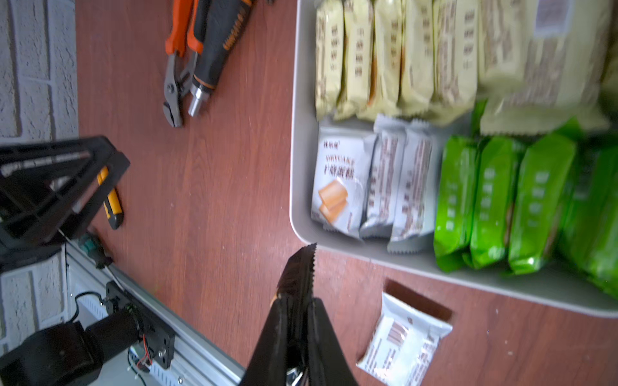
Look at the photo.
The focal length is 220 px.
Prompt: Between the surface at (178, 122) and the cookies at (481, 197), how far is it (cm)? Number only.
Response: 33.2

Prompt: Camera distance of the surface at (178, 122) (cm)? Number only.
Response: 29.4

Prompt: distance from camera to the cookies at (481, 197) (cm)? Number only.
Response: 12.9

Prompt: What depth does the camera see the surface at (447, 136) at (cm)? Number only.
Response: 14.7

Prompt: Identify the one closer to the camera: the surface at (46, 272) or the surface at (411, 157).
Response: surface at (411, 157)

Prompt: Is the surface at (530, 57) further back in the scene than the surface at (229, 359)? Return a boolean.
Response: False

